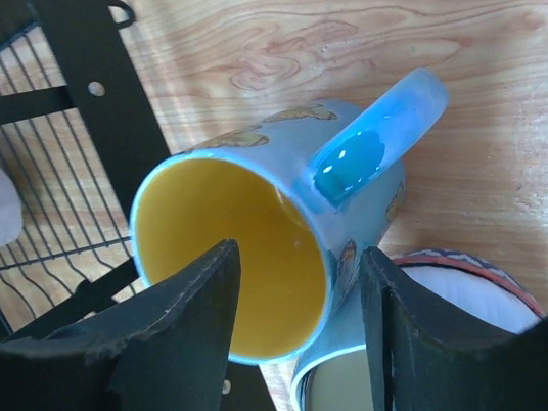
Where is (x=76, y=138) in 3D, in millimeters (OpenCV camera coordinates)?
(-147, -50, 343)

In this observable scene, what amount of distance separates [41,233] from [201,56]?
0.803 ft

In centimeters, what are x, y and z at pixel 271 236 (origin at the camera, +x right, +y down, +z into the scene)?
(0.0, 1.4, 20.0)

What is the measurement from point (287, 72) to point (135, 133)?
0.300ft

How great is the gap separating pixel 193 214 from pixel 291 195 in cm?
6.5

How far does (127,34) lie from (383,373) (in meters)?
0.269

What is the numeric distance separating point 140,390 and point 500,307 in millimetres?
131

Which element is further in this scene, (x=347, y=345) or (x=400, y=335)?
(x=347, y=345)

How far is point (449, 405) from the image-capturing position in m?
0.053

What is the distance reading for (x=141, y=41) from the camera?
11.18 inches

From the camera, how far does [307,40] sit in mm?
232

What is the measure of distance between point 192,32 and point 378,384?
0.754 ft

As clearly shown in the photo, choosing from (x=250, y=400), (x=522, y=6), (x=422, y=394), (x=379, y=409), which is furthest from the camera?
(x=250, y=400)

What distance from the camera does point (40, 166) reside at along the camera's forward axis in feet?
1.234

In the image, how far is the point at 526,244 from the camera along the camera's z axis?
0.704 ft

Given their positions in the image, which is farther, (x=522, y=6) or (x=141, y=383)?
(x=522, y=6)

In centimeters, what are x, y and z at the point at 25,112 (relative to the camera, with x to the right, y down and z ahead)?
(-11.6, -4.4, 21.6)

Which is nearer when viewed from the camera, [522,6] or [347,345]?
[347,345]

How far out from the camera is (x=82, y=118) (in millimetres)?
231

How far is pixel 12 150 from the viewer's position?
0.385 m

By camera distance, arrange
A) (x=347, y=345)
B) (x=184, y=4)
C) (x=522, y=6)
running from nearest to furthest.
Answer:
(x=347, y=345)
(x=522, y=6)
(x=184, y=4)

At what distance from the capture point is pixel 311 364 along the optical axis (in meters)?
0.169

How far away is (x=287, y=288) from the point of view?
7.10 inches
